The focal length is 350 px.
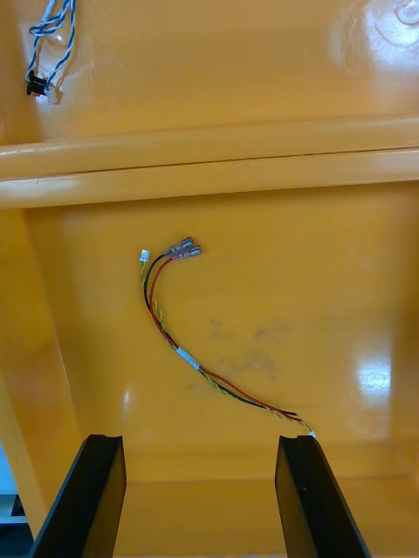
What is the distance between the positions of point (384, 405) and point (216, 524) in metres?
0.174

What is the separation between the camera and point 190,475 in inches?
12.63

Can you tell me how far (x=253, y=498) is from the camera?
306 millimetres

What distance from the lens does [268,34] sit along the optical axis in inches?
7.87

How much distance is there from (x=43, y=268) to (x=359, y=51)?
0.825ft

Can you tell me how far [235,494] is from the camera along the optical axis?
31.0 cm

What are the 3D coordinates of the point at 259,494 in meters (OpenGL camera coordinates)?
(0.052, -0.196, -0.309)

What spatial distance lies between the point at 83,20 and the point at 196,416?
0.294 m

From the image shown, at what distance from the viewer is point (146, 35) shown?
20.1 cm

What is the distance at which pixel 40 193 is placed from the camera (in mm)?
172

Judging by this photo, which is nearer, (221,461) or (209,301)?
(209,301)

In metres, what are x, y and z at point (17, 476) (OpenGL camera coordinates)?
(-0.130, -0.140, -0.240)

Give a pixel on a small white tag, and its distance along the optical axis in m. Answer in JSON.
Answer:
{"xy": [187, 357], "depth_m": 0.274}

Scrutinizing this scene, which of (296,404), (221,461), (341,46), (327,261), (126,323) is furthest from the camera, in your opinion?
(221,461)

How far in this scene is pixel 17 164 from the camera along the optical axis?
6.60 inches

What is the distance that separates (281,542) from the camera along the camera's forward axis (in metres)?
0.271

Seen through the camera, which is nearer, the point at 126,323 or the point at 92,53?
the point at 92,53

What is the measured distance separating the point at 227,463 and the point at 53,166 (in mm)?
285
